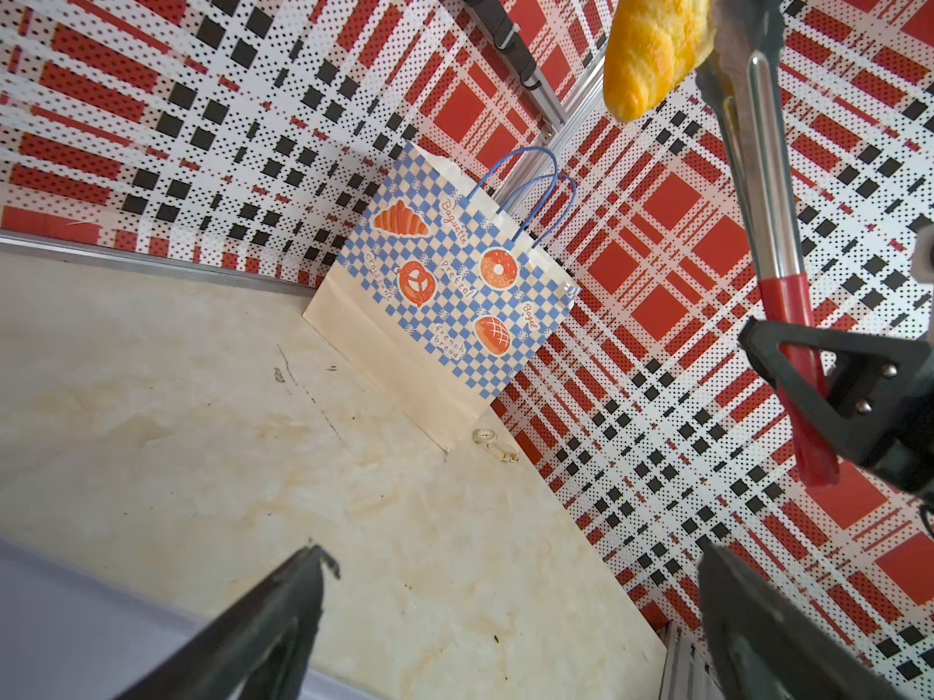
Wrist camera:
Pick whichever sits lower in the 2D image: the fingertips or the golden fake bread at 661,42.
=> the fingertips
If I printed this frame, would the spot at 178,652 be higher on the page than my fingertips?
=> no
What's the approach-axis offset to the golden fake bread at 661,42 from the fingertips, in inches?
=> 8.4 inches
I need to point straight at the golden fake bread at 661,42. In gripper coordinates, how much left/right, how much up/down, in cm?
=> 9.0 centimetres to the right, 13.3 centimetres up
